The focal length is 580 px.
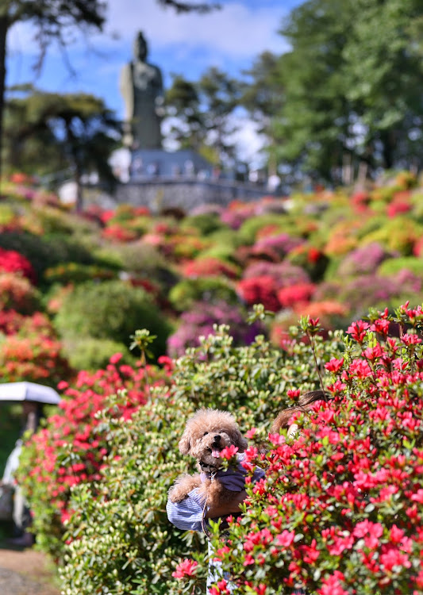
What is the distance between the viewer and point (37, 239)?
15586mm

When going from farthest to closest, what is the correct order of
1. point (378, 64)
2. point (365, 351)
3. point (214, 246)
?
point (378, 64), point (214, 246), point (365, 351)

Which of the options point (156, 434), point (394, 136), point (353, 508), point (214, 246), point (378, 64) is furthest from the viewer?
point (394, 136)

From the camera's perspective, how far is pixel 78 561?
407 centimetres

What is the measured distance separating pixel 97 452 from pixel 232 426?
2851 mm

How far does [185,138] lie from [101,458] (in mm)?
48189

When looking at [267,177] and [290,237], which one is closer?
[290,237]

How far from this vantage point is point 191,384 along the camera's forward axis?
4590 mm

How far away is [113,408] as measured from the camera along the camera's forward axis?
4793mm

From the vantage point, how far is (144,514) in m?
3.85

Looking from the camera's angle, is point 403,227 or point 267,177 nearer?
point 403,227

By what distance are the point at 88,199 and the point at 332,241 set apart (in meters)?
15.6

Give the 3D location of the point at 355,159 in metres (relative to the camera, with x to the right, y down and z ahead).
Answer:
(9.74, -9.34, 38.81)

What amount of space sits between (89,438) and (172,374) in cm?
120

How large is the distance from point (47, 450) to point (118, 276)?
9.66 m

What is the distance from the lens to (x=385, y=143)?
37.6 m

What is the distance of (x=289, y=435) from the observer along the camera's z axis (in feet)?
9.39

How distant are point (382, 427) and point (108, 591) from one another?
2.41 metres

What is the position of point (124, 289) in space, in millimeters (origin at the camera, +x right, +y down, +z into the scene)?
(-1833, -160, 12195)

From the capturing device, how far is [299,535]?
7.70 feet

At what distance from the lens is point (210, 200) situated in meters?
33.9

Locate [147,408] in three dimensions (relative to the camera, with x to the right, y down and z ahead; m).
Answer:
(-0.52, 0.89, 4.63)

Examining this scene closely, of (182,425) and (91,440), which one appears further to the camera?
(91,440)
